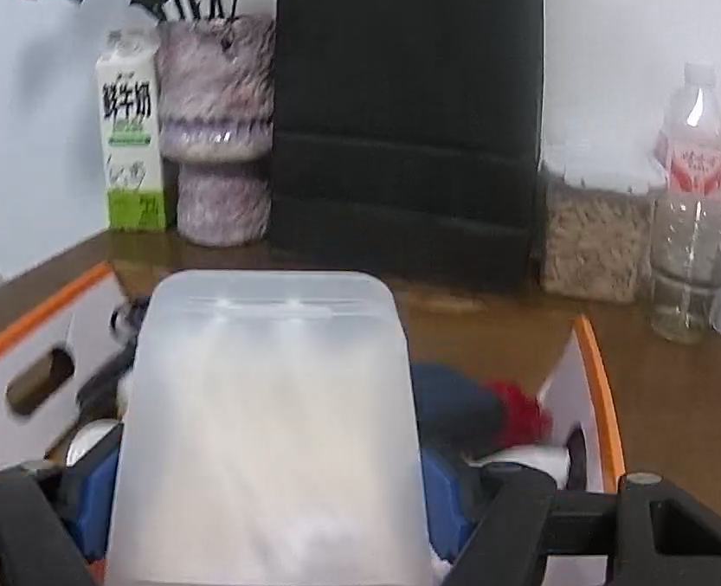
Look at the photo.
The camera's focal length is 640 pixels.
Prompt: Along the viewing direction, how far away is the surface at (334, 202)?
Response: 0.61 m.

Prompt: Along the viewing direction, how far away is the surface at (475, 29)?
Response: 0.51 m.

Prompt: Along the viewing direction, how far away is the surface at (63, 553)?
Response: 0.07 m.

Prompt: Along the viewing direction, how far away is the surface at (656, 324)?
Response: 0.53 m.

Prompt: Along the viewing direction, how far away is the surface at (635, 238)?
Response: 0.54 m.

Prompt: Along the viewing direction, how far away is the surface at (199, 573)?
Response: 0.10 m.

